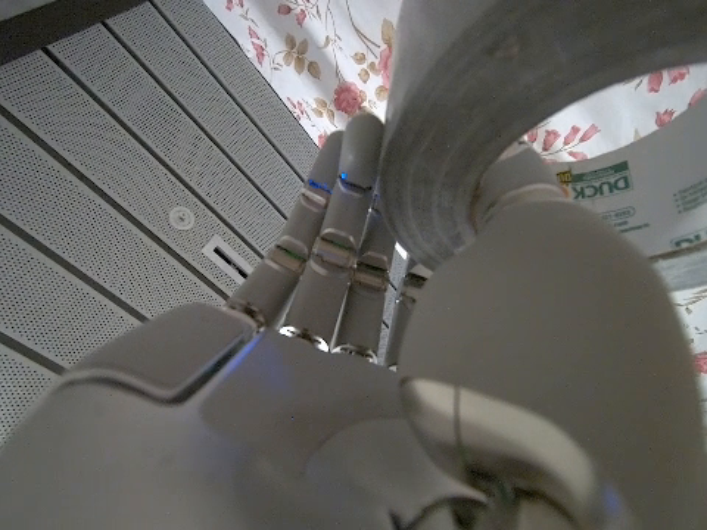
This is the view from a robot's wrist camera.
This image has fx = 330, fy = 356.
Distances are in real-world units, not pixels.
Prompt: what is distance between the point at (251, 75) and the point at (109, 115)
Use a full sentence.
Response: The distance from the point at (251, 75) to the point at (109, 115) is 21.9 in.

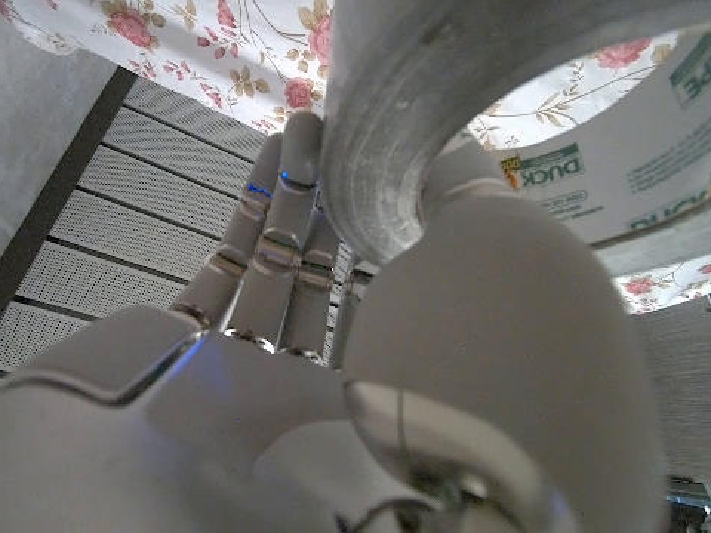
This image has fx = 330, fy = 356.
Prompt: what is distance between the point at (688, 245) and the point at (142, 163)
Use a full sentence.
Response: The distance from the point at (688, 245) to the point at (142, 163) is 58.0 in.

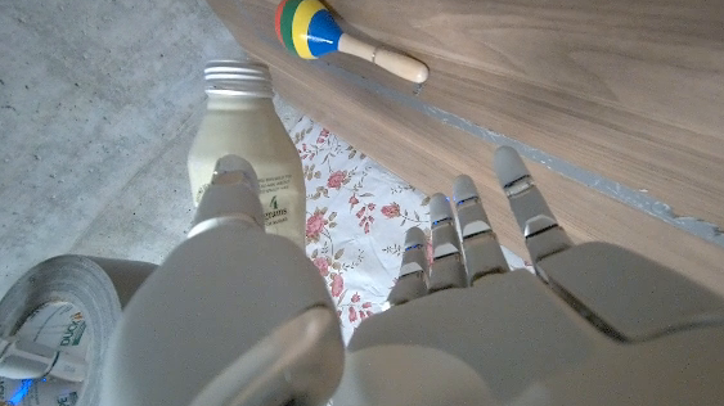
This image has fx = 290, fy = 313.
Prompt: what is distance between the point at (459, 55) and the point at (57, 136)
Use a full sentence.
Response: The distance from the point at (459, 55) to the point at (57, 136) is 32.1 in.

